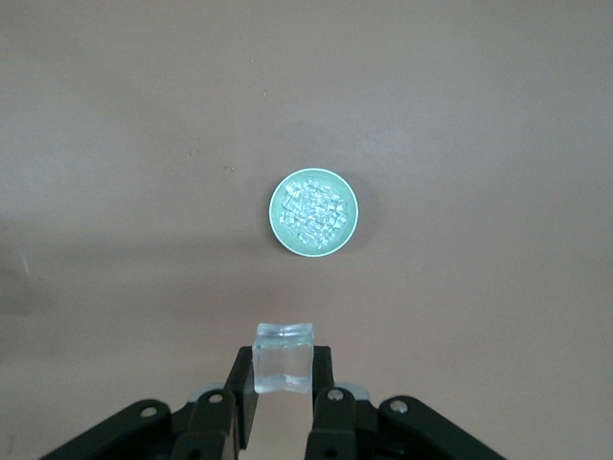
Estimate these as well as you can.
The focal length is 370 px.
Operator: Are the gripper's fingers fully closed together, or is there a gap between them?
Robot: Partly open, with a gap
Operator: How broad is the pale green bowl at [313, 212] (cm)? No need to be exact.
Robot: 14
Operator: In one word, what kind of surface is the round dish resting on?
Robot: Floor
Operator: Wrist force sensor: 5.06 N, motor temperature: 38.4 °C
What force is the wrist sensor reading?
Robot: The wrist force sensor reads 5.06 N.
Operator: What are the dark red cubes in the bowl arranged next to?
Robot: The pieces in the bowl are clear or whitish, not dark red, and they are simply heaped together.
